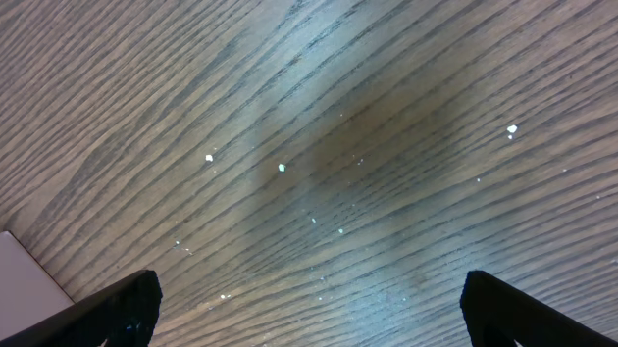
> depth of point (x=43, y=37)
approximately 6.9in
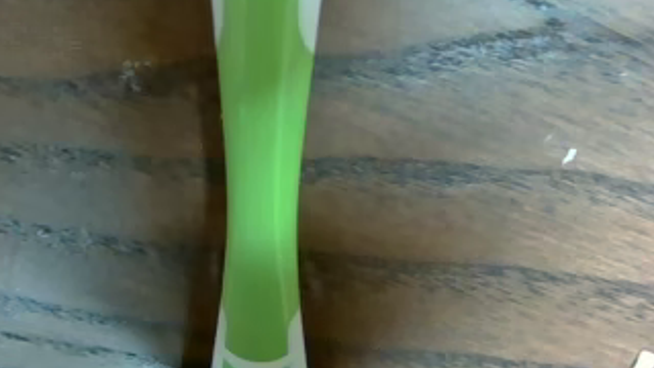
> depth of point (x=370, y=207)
approximately 3.4in
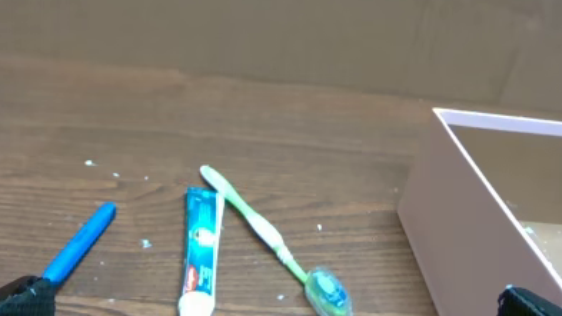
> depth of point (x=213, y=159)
approximately 17.5in
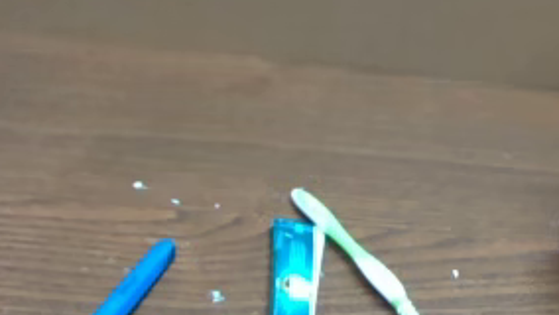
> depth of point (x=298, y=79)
approximately 23.2in
